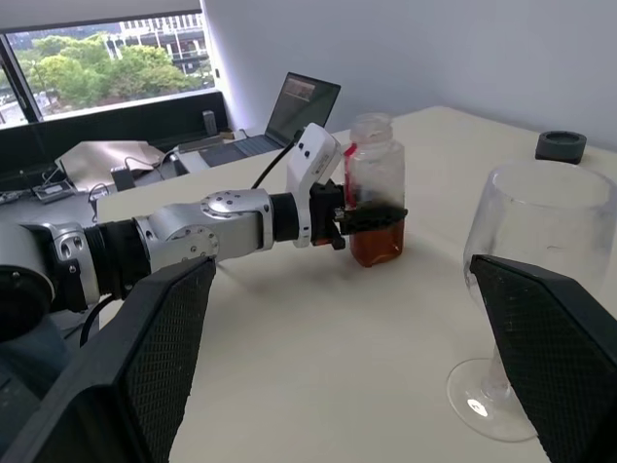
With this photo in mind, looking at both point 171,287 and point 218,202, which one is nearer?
point 171,287

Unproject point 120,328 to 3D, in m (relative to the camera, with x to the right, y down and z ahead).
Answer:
(-0.032, 0.016, 0.064)

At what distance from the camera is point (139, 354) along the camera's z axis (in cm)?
6.0

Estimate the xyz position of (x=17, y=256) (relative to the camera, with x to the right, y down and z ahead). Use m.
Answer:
(-0.186, 0.016, 0.243)

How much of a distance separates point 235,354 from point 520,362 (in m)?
0.28

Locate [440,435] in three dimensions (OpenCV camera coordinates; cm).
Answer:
(8.7, 13.5, 25.5)

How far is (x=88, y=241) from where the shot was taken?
0.28 m

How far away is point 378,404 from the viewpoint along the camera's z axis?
0.28 meters

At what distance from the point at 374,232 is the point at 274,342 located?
0.461 feet

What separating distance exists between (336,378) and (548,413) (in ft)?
0.79

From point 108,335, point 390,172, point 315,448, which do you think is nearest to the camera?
point 108,335

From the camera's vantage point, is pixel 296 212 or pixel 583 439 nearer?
pixel 583 439

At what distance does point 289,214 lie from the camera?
34.6 cm

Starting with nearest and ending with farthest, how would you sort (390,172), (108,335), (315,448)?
(108,335) < (315,448) < (390,172)

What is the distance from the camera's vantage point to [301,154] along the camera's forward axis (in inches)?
13.32

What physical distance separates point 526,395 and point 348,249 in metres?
0.36

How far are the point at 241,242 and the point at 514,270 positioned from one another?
272mm

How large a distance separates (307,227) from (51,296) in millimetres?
203

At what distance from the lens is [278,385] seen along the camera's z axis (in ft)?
0.98

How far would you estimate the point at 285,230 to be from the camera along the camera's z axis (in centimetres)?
35.1

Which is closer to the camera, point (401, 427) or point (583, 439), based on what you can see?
point (583, 439)

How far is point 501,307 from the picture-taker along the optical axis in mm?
91

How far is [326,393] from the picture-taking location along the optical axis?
0.953ft
